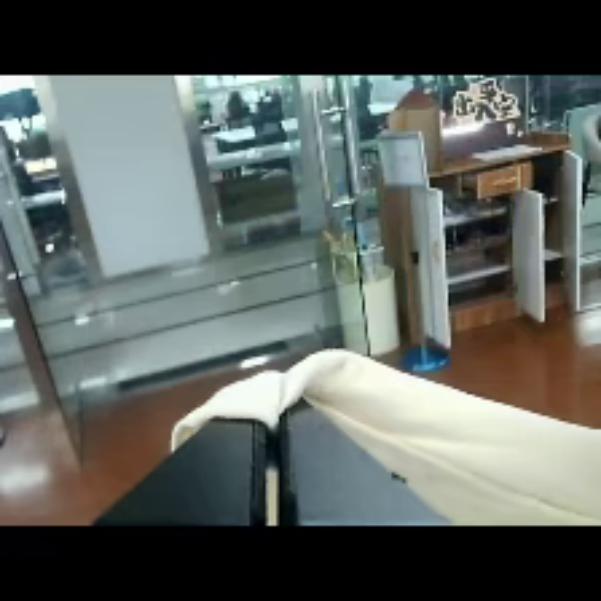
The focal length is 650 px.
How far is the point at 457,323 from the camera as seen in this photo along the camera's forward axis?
3382 mm
